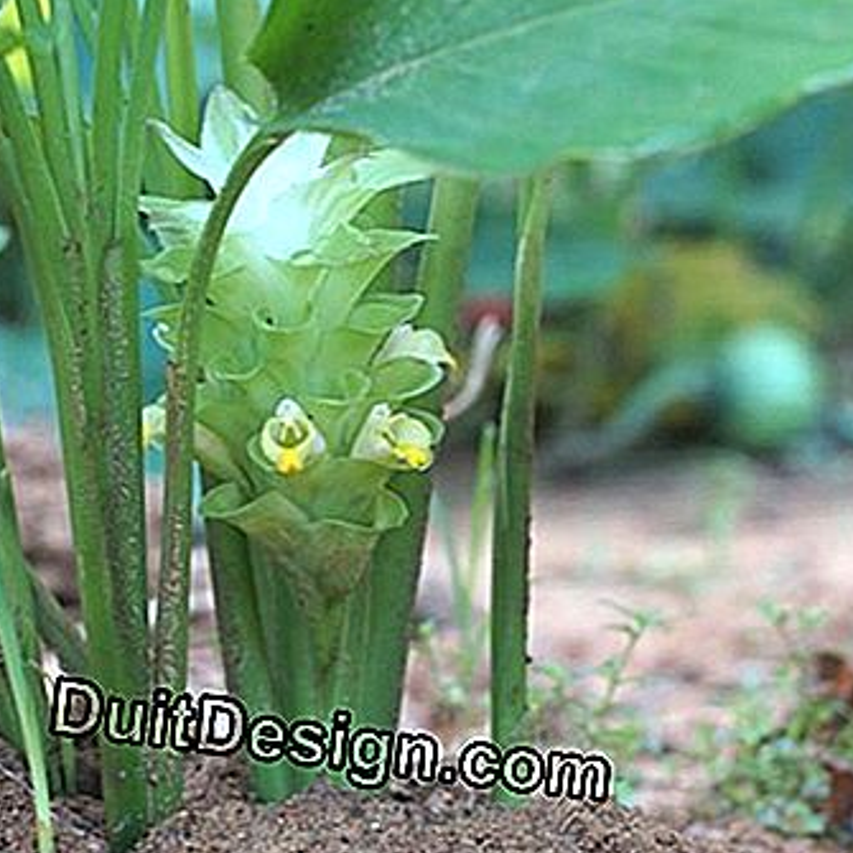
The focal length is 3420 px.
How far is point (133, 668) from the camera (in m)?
1.030
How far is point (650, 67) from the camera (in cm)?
87.0
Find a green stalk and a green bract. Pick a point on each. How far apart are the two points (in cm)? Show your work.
Green stalk: at (80, 434), depth ~ 100.9 cm
Green bract: at (301, 350), depth ~ 103.3 cm
Offset across the image ~ 7.0 cm
Depth offset = 103.3 - 100.9 = 2.4 cm
Total distance = sqrt(offset across the image**2 + depth offset**2) = sqrt(7.0**2 + 2.4**2) = 7.4 cm
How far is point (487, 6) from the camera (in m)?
0.912
